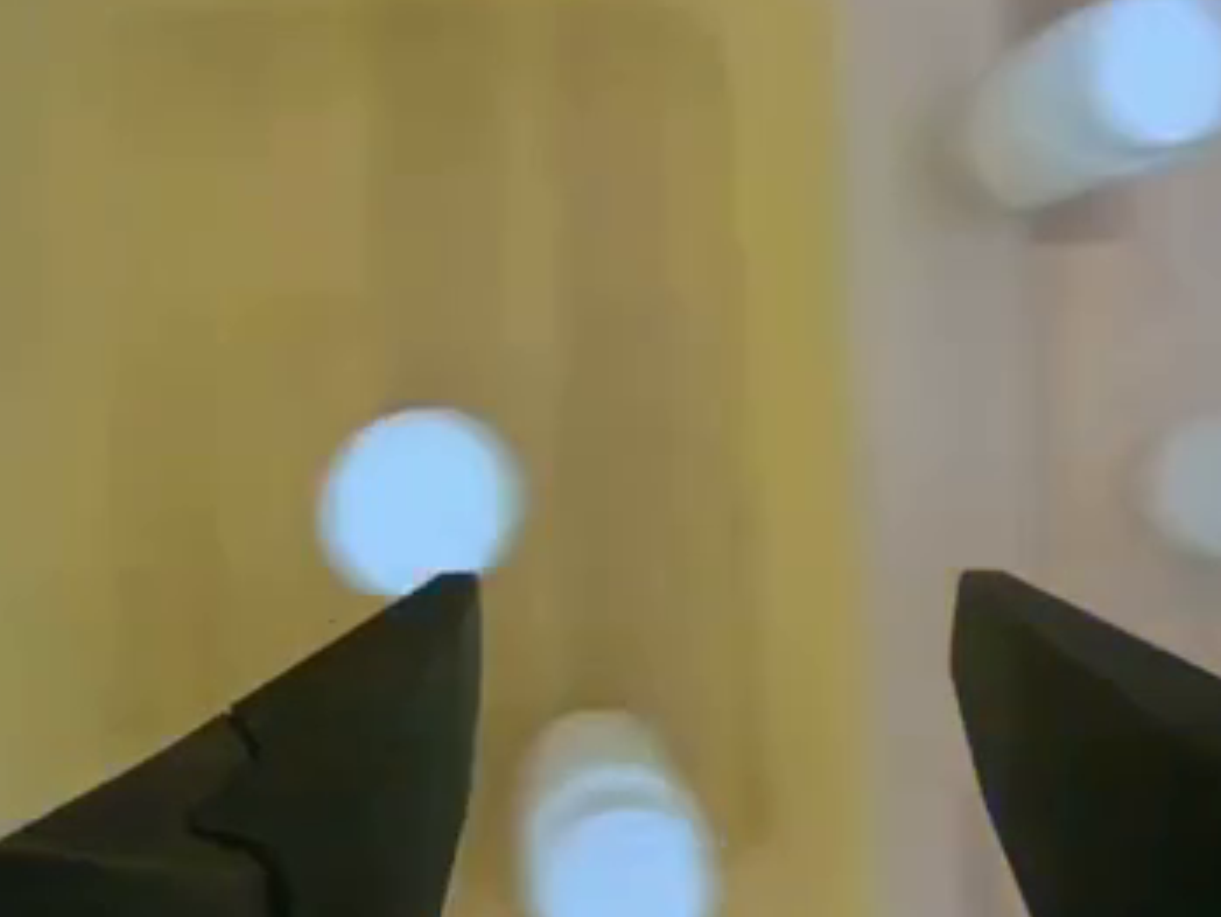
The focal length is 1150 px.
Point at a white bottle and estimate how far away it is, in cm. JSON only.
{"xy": [1117, 92], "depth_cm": 24.2}
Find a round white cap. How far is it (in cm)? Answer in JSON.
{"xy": [1173, 43], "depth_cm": 24.3}
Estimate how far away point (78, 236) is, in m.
0.289
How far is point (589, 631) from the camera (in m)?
0.302
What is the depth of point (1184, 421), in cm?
31.8
